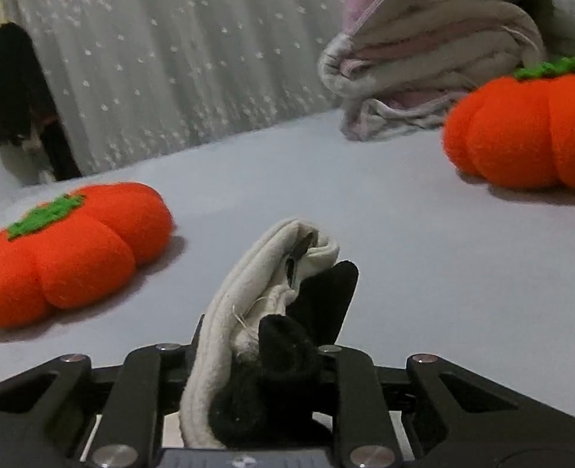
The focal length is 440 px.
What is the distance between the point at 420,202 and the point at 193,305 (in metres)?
0.318

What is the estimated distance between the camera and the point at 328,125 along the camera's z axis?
4.002ft

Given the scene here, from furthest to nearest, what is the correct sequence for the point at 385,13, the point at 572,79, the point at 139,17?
the point at 139,17, the point at 385,13, the point at 572,79

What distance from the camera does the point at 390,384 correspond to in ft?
0.296

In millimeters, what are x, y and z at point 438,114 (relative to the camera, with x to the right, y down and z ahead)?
(330, -253, 882)

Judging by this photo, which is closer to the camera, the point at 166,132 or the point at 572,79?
the point at 572,79

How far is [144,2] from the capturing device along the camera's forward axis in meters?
2.183

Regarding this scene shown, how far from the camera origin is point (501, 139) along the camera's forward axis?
45.7cm

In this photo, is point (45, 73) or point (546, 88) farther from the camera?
point (45, 73)

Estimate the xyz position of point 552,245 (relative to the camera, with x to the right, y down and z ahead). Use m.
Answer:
(0.263, 0.012, 0.375)

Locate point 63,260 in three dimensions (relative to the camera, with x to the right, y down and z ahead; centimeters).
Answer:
(-28.1, 3.5, 50.3)

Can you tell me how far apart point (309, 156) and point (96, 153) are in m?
2.066

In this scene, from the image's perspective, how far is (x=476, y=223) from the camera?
1.521 ft

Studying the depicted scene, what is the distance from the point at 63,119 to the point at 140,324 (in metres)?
2.506

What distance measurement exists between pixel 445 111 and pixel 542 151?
1.596 feet

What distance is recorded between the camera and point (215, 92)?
233.6 cm

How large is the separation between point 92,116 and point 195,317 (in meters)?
2.432

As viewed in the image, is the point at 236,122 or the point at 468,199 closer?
the point at 468,199

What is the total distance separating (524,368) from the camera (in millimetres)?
262

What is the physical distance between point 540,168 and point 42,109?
263.1 cm

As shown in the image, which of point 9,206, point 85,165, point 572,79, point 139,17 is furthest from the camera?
point 85,165

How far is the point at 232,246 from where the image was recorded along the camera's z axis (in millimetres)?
606

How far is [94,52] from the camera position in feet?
7.557
